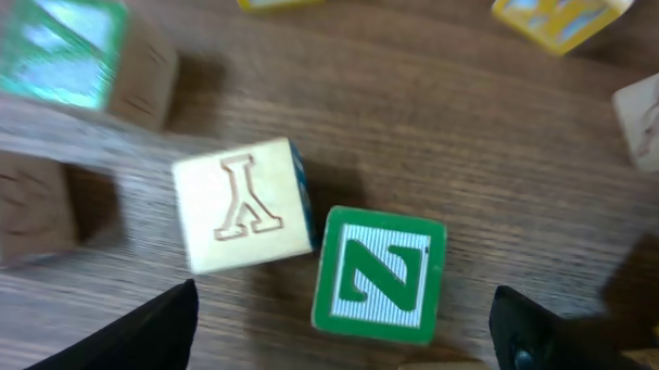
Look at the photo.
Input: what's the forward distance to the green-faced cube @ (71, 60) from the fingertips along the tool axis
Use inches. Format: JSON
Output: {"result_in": 0.9}
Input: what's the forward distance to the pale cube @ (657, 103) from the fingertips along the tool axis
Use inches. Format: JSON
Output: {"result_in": 1.3}
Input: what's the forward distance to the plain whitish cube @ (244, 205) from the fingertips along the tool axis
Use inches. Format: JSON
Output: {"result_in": 0.2}
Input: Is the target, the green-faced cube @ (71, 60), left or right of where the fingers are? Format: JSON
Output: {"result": "left"}
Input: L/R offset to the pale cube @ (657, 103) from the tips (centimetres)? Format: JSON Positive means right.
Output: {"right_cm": 9.5}
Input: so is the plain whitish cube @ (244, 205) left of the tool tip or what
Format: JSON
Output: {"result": true}
